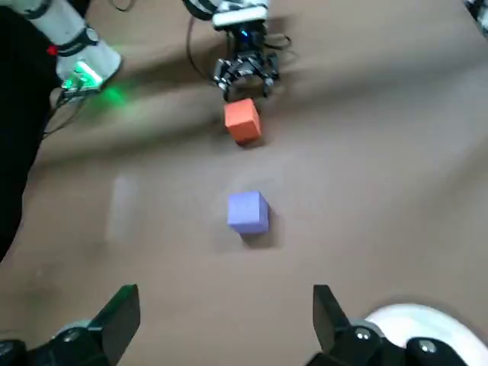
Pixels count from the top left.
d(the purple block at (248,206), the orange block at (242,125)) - 18.9 cm.
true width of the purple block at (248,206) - 7.5 cm.
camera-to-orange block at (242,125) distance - 62.3 cm.
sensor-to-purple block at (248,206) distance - 52.7 cm.
